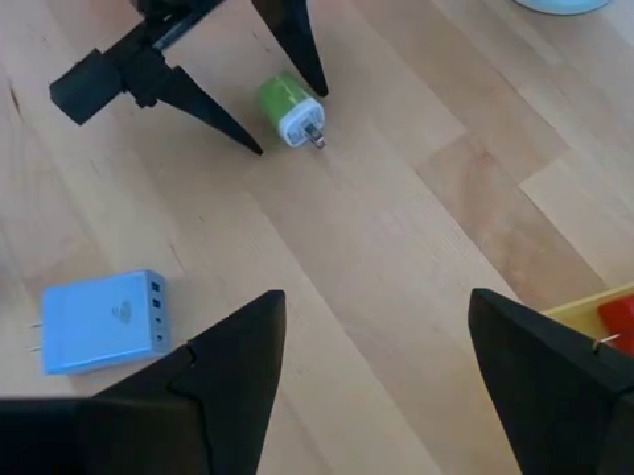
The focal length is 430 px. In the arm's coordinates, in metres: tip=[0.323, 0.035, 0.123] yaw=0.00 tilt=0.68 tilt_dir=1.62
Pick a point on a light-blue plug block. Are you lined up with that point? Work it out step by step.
Light-blue plug block: at (105, 316)
Where the gripper would land if it went straight down: (373, 349)
Error right in the picture ≈ -0.138 m
Error up in the picture ≈ 0.014 m
Picture right, in the arm's axes = (cos(yaw), sin(yaw)) = (cos(0.00), sin(0.00)) = (1.000, 0.000)
Picture up, in the arm's axes = (-sin(yaw), cos(yaw)) = (0.000, 1.000)
Move = error right × picture right + error up × picture up = -0.138 × (1.000, 0.000) + 0.014 × (0.000, 1.000) = (-0.138, 0.014) m
Target = tip + move = (0.323, 0.035) + (-0.138, 0.014) = (0.185, 0.049) m
Length of the move = √((-0.138)² + 0.014²) = 0.139 m
Lined up (within 0.02 m)? 0.139 ≥ 0.02, so no
